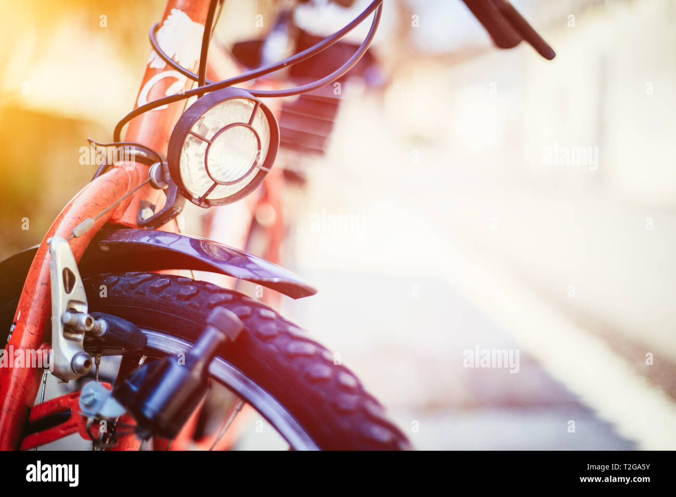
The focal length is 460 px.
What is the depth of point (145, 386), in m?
0.293
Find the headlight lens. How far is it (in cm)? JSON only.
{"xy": [222, 147], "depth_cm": 37.1}
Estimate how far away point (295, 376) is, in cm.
31.4
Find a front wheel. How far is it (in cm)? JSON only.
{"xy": [255, 359], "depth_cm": 32.4}
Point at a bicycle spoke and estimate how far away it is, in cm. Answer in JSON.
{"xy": [229, 422], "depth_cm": 36.5}
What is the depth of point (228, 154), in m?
0.375
